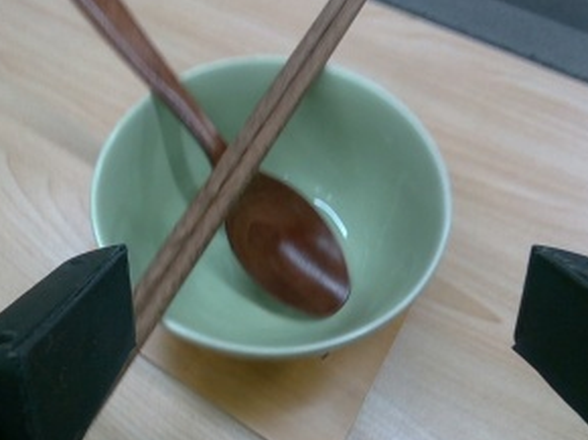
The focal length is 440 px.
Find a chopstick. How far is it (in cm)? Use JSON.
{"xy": [189, 240], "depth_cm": 13.3}
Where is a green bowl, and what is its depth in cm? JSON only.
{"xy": [355, 157], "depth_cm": 19.3}
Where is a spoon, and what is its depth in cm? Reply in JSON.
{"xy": [280, 238], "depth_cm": 17.7}
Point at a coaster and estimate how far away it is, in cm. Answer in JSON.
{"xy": [292, 398], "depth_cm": 17.8}
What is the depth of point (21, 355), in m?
0.057
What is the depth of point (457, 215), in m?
0.229
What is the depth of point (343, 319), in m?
0.176
